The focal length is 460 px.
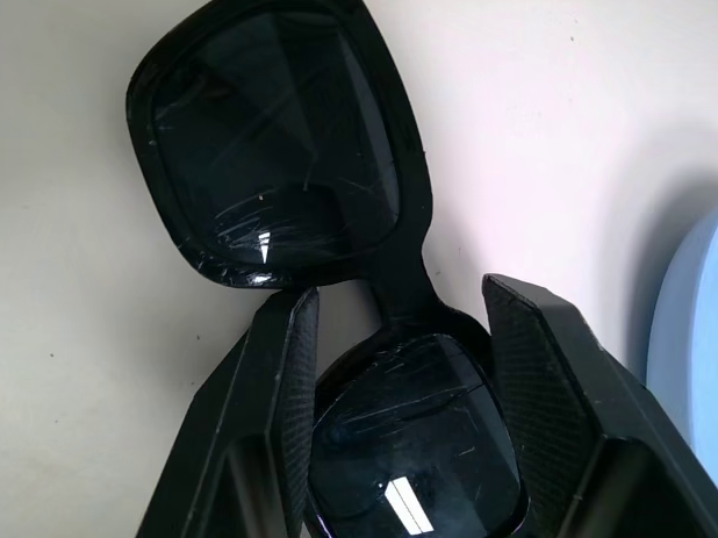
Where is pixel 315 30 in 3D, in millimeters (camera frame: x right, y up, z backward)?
(-9, 48, -92)

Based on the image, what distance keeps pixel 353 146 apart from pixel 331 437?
6.2cm

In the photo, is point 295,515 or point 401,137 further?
point 401,137

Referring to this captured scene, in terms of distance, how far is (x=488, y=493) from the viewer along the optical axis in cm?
10.7

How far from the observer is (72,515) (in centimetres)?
8.1

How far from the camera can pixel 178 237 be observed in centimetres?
8.6

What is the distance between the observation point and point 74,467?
0.082m

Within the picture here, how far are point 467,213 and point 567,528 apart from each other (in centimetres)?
8.4

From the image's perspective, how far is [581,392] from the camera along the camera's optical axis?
62mm

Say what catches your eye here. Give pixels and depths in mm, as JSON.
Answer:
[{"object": "sunglasses", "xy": [275, 164], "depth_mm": 91}]

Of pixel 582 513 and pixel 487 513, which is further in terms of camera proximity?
pixel 487 513

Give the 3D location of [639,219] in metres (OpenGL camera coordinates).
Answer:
(0.105, 0.019, -0.172)

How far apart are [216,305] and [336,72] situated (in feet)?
0.177

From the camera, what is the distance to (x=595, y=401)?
0.201 ft

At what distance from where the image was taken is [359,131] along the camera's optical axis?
0.315 feet

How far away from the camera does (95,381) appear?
0.084 meters

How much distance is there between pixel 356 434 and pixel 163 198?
0.205 ft
